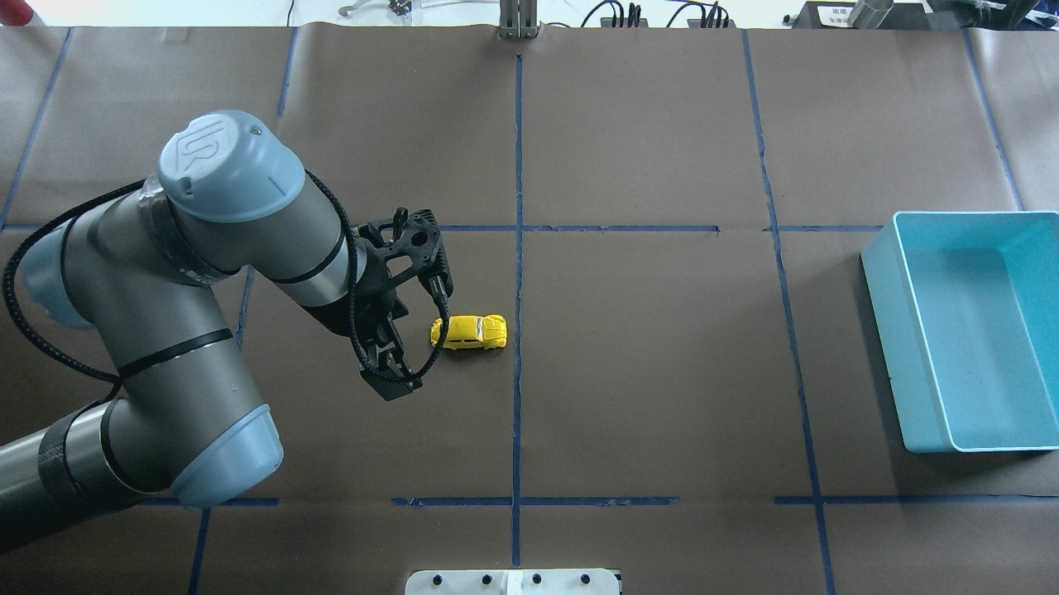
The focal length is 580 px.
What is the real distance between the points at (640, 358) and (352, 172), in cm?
54.0
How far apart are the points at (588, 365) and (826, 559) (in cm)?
38.7
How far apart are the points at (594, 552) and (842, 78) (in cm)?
88.2
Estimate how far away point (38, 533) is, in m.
0.389
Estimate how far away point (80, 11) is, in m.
1.184
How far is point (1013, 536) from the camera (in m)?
0.751
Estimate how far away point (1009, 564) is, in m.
0.736
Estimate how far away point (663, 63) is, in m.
1.017
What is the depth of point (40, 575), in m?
0.711
